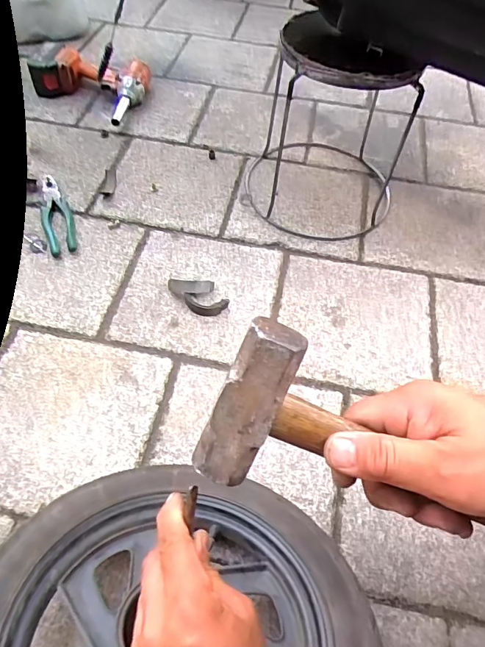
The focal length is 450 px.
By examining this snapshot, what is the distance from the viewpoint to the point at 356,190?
0.90 metres

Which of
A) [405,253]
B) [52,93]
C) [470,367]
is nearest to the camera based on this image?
[470,367]

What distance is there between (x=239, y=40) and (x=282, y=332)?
46.78 inches

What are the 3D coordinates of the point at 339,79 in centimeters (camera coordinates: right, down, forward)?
(13.3, -33.5, 61.6)

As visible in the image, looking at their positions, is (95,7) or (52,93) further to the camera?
(95,7)

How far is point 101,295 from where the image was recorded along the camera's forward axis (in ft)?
2.33

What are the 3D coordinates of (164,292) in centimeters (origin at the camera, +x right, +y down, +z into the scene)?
(-12.5, -5.0, 72.3)

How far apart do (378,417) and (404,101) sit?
0.98 m

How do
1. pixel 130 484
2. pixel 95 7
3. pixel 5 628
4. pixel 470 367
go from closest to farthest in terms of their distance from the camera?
pixel 5 628 → pixel 130 484 → pixel 470 367 → pixel 95 7

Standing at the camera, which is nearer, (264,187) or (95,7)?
(264,187)

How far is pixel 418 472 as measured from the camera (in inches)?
9.91

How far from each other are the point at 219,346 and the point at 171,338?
2.89 inches

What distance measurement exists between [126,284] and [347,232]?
40.6cm

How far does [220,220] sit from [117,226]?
183 millimetres

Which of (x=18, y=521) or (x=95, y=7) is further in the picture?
(x=95, y=7)

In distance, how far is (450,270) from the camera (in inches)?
30.94

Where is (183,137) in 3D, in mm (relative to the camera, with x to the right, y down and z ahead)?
(-124, -391, 942)

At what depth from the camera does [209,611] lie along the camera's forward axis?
277 mm

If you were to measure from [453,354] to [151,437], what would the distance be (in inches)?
18.29

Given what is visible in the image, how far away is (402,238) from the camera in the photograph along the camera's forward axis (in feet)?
2.71

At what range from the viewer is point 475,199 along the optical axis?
901mm

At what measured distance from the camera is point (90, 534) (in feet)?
1.45

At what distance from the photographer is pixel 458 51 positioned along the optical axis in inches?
22.05
